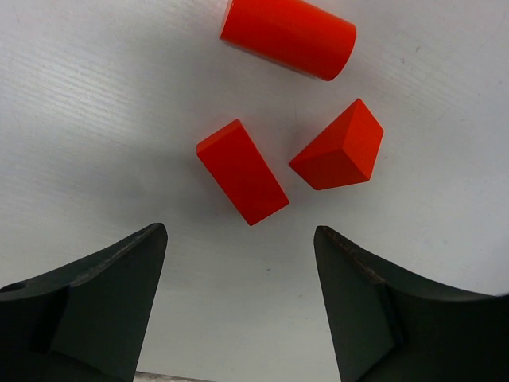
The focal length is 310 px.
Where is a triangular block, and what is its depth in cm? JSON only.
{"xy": [339, 147], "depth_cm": 14.1}
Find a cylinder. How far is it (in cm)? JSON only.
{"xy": [289, 37], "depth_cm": 11.5}
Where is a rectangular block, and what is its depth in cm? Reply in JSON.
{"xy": [242, 171], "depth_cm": 15.1}
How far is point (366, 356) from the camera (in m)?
0.09
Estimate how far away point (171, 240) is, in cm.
17.7
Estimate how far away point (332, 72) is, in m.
0.13
